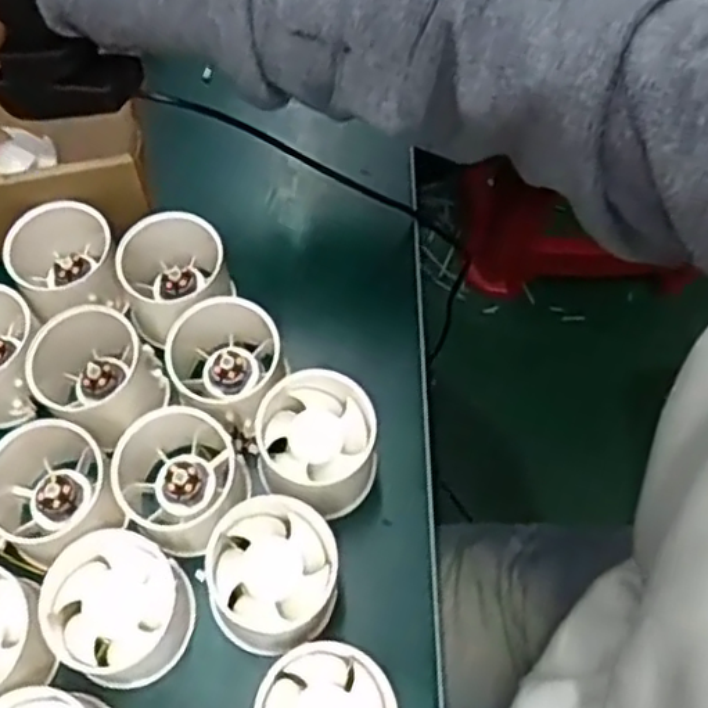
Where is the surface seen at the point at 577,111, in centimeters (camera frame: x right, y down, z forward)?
(7.7, -8.5, 28.3)

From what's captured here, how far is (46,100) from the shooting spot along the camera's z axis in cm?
37.2

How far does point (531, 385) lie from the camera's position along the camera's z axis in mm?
1279

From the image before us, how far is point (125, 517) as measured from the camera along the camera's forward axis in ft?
1.122

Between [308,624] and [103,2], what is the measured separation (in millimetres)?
273

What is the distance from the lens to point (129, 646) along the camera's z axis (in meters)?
0.342

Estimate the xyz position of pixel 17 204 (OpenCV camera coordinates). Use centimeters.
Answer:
(-17.0, -7.6, 40.3)

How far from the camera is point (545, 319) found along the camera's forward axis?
123.2cm

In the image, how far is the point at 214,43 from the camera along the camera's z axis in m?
0.343

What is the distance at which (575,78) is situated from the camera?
27.9 cm

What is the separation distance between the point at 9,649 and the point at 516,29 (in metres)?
0.309

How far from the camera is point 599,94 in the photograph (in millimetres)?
276

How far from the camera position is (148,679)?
14.41 inches

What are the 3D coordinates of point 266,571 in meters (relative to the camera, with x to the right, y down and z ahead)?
(-0.037, 0.086, 0.351)
